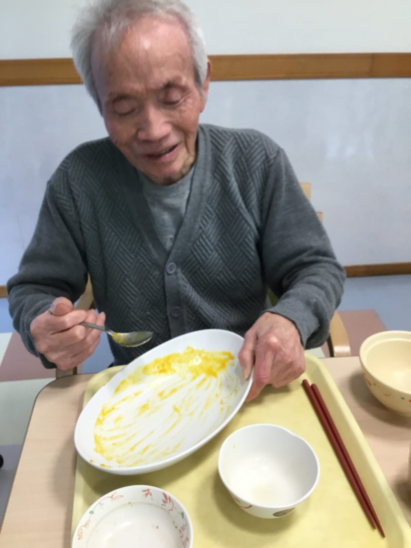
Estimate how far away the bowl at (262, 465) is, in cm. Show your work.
Endpoints: (218, 470), (320, 470)
True span: about 11.7 cm
Apparent span = 320 - 218 = 102 px
Focal length: about 490 px
Distance from the camera = focal length * true span / apparent span = 490 * 11.7 / 102 = 56.2 cm
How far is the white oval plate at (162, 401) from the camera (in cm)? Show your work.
Endpoints: (77, 453), (242, 338)
True span: about 26.1 cm
Apparent span = sqrt((242 - 77)^2 + (453 - 338)^2) = 201 px
Distance from the camera = focal length * true span / apparent span = 490 * 26.1 / 201 = 63.6 cm
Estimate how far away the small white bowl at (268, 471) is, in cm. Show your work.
Endpoints: (218, 470), (320, 470)
True span: about 11.7 cm
Apparent span = 320 - 218 = 102 px
Distance from the camera = focal length * true span / apparent span = 490 * 11.7 / 102 = 56.2 cm
